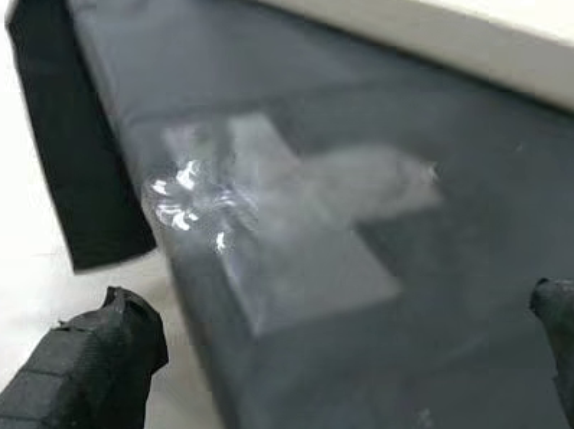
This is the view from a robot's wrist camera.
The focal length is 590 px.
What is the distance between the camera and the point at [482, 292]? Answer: 20.4 cm.
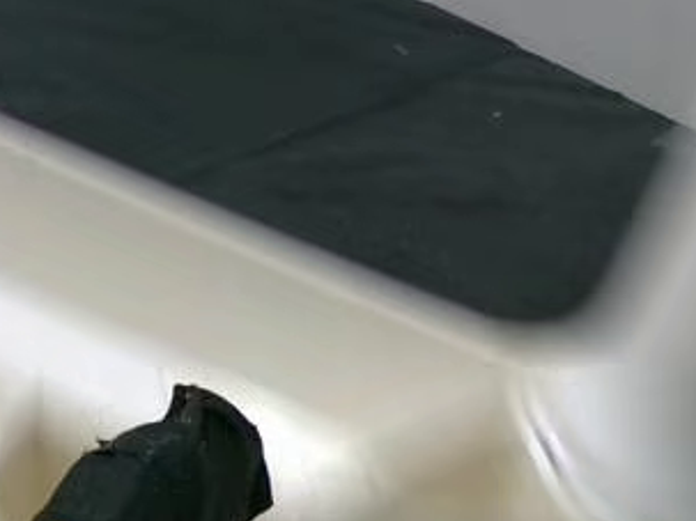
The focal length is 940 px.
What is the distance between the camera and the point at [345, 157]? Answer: 35.1 cm.
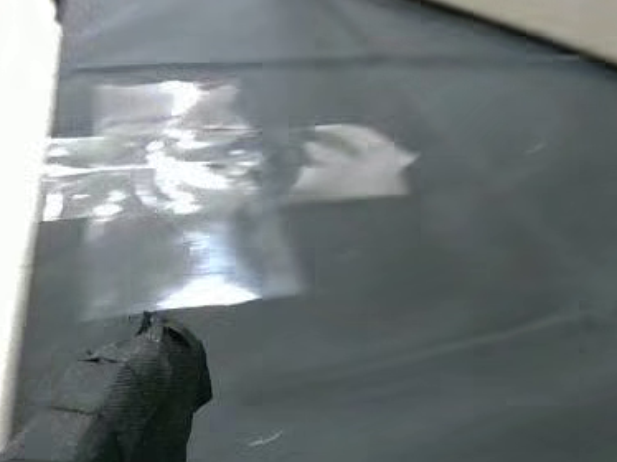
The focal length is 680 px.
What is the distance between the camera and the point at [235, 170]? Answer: 25.1 cm.
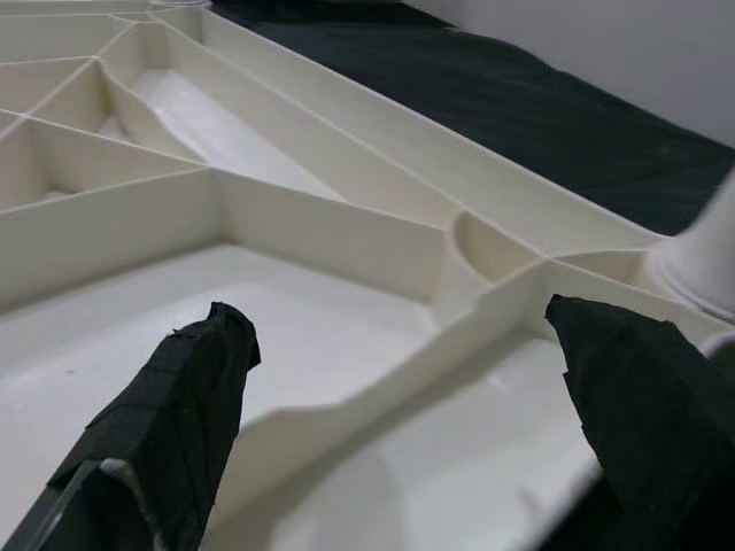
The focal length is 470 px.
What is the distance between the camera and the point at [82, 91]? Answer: 29.2 cm.
